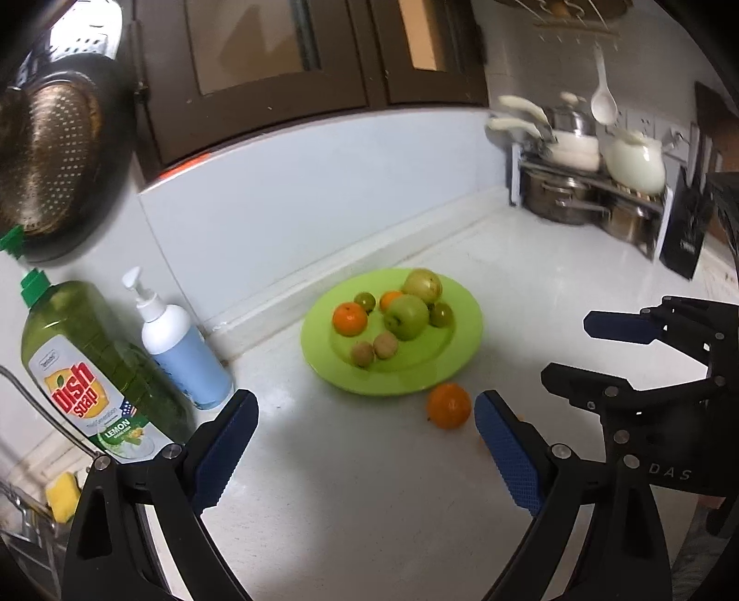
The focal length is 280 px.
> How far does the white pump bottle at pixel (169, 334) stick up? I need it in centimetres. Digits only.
15.7
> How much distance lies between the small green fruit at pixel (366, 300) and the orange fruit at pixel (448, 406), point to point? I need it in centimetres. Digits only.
18.5
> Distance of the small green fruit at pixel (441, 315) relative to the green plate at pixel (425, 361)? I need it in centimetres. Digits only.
6.2
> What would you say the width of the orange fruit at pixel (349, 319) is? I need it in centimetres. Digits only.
4.1
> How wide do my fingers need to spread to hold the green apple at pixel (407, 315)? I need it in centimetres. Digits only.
4.7
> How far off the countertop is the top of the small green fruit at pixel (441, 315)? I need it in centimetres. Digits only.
2.9
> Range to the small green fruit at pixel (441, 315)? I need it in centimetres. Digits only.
32.6
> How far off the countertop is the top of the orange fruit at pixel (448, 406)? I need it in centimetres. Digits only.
3.7
